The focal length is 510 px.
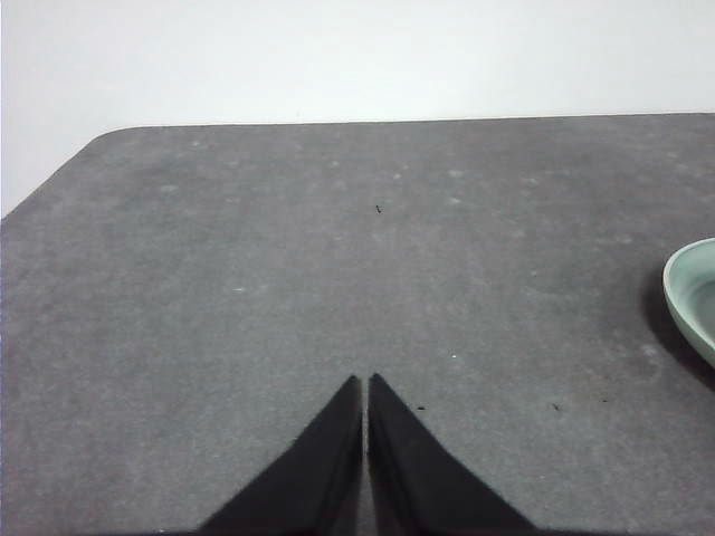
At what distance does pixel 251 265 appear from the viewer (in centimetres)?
39.5

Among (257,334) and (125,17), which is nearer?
(257,334)

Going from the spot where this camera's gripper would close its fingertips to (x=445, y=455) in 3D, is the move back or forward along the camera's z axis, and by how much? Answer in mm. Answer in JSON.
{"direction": "back", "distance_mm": 39}

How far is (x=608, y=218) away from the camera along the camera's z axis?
46.3cm

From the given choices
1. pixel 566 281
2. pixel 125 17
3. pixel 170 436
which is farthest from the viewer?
pixel 125 17

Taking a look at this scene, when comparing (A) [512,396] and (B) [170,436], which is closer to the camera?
(B) [170,436]

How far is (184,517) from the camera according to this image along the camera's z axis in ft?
0.73

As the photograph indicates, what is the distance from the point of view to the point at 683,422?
26.7cm

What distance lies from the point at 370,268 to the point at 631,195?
0.952ft

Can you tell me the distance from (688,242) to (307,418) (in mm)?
354

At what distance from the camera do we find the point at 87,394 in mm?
283

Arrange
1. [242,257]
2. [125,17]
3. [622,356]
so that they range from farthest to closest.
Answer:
1. [125,17]
2. [242,257]
3. [622,356]

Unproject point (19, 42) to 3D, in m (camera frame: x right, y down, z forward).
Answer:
(-0.420, -0.274, 0.613)

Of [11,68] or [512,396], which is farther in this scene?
[11,68]

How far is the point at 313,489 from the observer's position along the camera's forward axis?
0.07 metres

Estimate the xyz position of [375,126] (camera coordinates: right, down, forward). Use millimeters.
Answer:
(14, -194, 691)

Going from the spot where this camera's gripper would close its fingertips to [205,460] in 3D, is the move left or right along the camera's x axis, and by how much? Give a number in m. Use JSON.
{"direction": "left", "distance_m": 0.079}

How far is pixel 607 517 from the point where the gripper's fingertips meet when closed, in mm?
165

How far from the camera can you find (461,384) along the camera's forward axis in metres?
0.29

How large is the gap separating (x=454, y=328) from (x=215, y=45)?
506 mm

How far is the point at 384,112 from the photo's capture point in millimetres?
699

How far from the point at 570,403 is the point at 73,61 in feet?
2.22

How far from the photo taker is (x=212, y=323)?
33.6cm

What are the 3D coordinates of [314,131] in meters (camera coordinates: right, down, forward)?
(-0.068, -0.183, 0.673)

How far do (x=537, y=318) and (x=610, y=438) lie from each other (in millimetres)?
97

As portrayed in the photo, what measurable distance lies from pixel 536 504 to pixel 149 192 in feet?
1.46

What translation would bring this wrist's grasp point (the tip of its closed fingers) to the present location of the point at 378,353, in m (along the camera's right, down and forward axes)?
(0.007, 0.022, 0.188)
